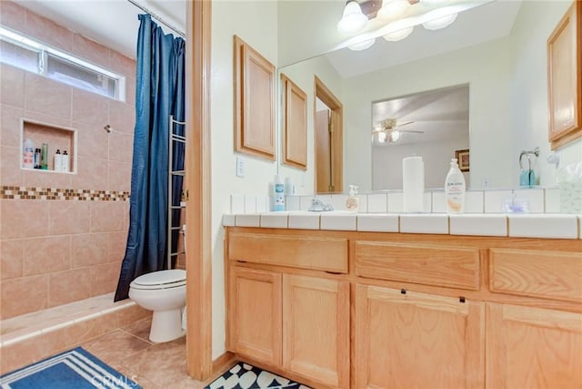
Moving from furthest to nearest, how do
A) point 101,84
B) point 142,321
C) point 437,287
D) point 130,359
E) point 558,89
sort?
1. point 101,84
2. point 142,321
3. point 130,359
4. point 558,89
5. point 437,287

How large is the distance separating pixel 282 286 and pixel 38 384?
4.07 ft

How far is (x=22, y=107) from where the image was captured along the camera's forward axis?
196 centimetres

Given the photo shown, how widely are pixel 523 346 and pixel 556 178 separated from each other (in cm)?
75

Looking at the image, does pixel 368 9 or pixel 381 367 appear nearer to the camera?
pixel 381 367

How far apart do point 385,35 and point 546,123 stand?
0.91 meters

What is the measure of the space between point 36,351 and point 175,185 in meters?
1.36

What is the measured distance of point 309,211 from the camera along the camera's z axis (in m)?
1.68

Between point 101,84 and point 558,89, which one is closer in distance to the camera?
point 558,89

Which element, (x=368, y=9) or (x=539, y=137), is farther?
(x=368, y=9)

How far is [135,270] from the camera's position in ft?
6.75

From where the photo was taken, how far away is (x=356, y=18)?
1578mm

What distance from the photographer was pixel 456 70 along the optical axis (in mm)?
1413

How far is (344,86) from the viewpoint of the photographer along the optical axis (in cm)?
171

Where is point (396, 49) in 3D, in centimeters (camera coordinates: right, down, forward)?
(60, -82, 153)

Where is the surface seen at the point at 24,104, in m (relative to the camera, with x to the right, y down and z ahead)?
(-1.96, -0.66, 1.97)

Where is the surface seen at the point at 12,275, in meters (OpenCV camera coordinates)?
(-1.99, 0.58, 1.91)

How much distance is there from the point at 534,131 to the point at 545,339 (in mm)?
897

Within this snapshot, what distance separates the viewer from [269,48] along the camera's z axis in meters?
1.79

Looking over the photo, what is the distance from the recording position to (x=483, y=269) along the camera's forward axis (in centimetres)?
86

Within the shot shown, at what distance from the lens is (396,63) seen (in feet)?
5.06

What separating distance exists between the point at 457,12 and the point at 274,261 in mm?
1541

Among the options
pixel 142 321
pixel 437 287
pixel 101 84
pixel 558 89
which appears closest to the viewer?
pixel 437 287
